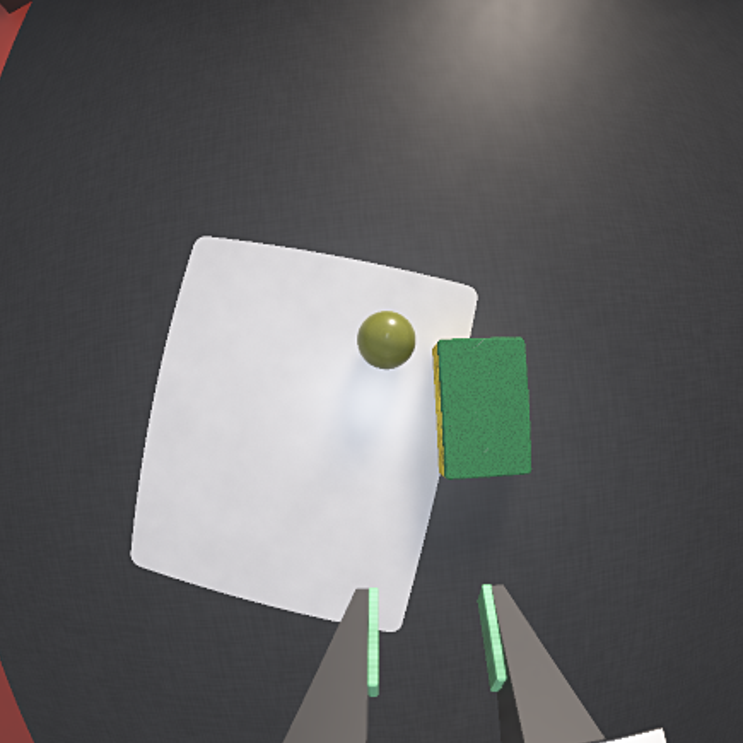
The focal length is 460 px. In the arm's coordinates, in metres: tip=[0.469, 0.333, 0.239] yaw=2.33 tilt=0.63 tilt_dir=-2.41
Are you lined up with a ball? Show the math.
Ball: at (386, 340)
Going straight down, the gripper lands at: (392, 483)
Gap right in the picture ≈ -0.005 m
Gap up in the picture ≈ 0.095 m
Picture right, in the arm's axes = (cos(yaw), sin(yaw)) = (cos(2.33), sin(2.33)) = (-0.688, 0.725)
Picture up, in the arm's axes = (-sin(yaw), cos(yaw)) = (-0.725, -0.688)
Move = gap right · picture right + gap up · picture up = -0.005 · (-0.688, 0.725) + 0.095 · (-0.725, -0.688) = (-0.065, -0.069) m
New position = tip + move = (0.469, 0.333) + (-0.065, -0.069) = (0.404, 0.264) m
Distance to move = √((-0.065)² + (-0.069)²) = 0.095 m
Lined up (within 0.02 m)? 0.095 ≥ 0.02, so no
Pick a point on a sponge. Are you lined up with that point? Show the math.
Sponge: at (482, 407)
Going straight down, the gripper lands at: (392, 483)
Gap right in the picture ≈ 0.058 m
Gap up in the picture ≈ 0.054 m
Picture right, in the arm's axes = (cos(yaw), sin(yaw)) = (cos(2.33), sin(2.33)) = (-0.688, 0.725)
Picture up, in the arm's axes = (-sin(yaw), cos(yaw)) = (-0.725, -0.688)
Move = gap right · picture right + gap up · picture up = 0.058 · (-0.688, 0.725) + 0.054 · (-0.725, -0.688) = (-0.079, 0.005) m
New position = tip + move = (0.469, 0.333) + (-0.079, 0.005) = (0.390, 0.338) m
Distance to move = √((-0.079)² + 0.005²) = 0.079 m
Lined up (within 0.02 m)? 0.079 ≥ 0.02, so no
